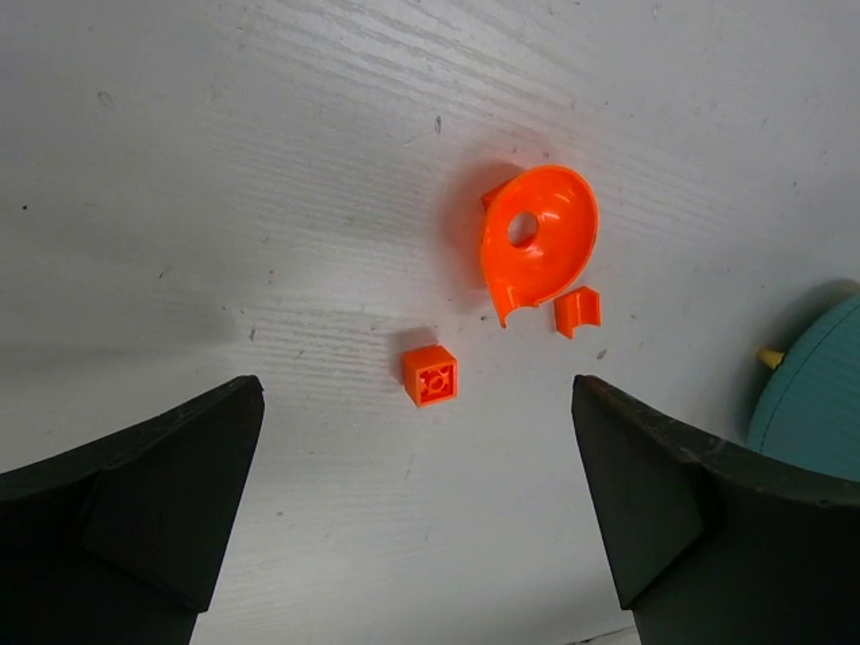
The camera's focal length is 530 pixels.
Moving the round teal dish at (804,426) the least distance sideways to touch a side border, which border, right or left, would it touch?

Right

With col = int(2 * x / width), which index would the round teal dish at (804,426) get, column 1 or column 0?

Column 1

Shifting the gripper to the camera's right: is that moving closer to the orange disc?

Yes

